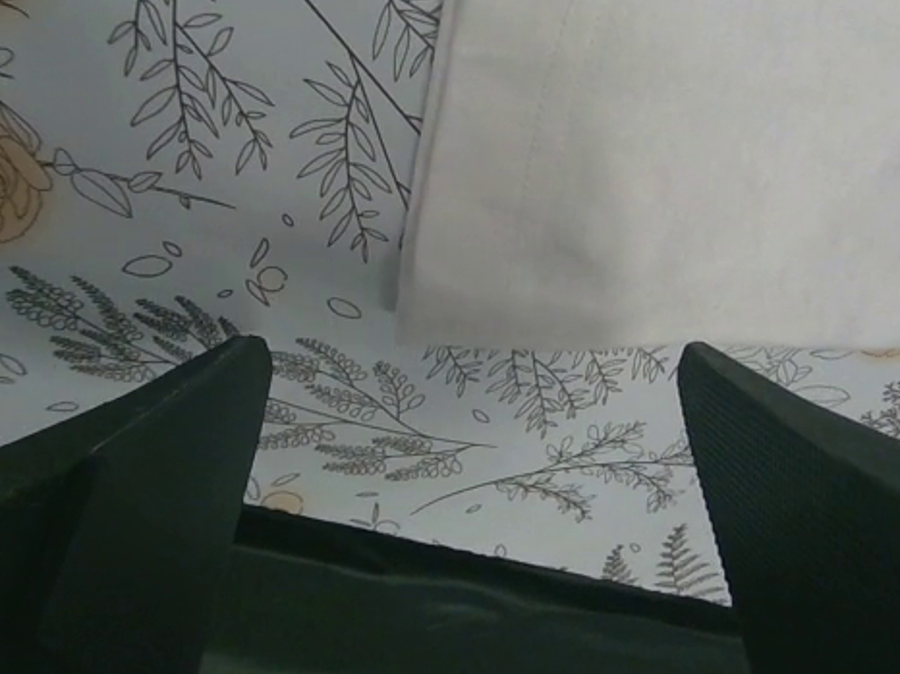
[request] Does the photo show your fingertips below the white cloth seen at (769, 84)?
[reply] Yep.
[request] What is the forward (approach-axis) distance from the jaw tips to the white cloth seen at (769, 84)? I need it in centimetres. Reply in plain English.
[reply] Roughly 4.5 centimetres ahead of the tips.
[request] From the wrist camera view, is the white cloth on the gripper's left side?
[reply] Nope
